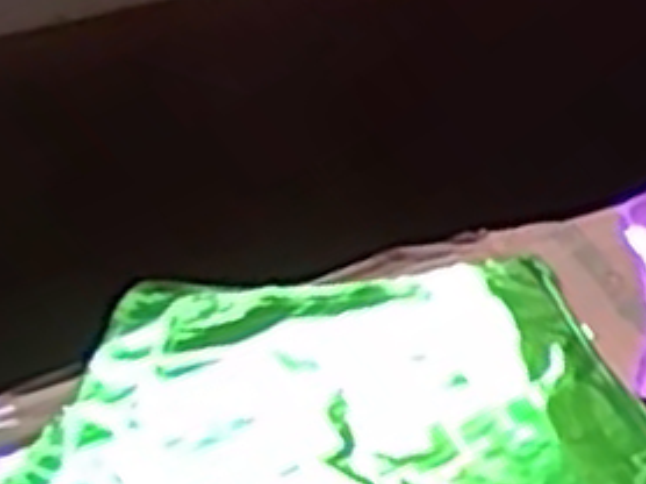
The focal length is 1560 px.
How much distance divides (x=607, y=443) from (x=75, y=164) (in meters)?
0.61

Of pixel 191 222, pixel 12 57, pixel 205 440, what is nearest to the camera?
pixel 205 440

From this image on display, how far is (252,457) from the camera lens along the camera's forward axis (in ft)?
2.12

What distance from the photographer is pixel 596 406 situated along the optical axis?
63.4cm

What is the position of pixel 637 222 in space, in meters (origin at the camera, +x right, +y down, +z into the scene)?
(0.154, -0.010, 0.758)

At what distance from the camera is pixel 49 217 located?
3.817 feet

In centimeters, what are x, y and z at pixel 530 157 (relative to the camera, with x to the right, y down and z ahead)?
(16.3, -6.7, 122.7)

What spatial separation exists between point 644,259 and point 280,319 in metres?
0.17

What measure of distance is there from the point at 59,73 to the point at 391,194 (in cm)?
28.7

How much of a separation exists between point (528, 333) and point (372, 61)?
0.49 m

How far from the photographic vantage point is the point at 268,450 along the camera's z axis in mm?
647

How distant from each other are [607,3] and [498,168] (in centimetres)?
16.8

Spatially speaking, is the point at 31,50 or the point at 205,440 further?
the point at 31,50

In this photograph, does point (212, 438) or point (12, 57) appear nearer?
point (212, 438)

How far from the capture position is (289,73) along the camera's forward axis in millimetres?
1145

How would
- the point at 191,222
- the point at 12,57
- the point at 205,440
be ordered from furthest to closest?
the point at 191,222
the point at 12,57
the point at 205,440

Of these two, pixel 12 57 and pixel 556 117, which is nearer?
pixel 12 57

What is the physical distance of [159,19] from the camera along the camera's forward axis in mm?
1102

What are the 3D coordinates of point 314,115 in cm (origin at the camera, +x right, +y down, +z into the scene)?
(-0.6, -9.4, 117.6)

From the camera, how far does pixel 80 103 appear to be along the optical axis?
1099 mm

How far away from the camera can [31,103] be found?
109.0cm

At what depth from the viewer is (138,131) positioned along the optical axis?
112.5cm

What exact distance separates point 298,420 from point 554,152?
620 millimetres
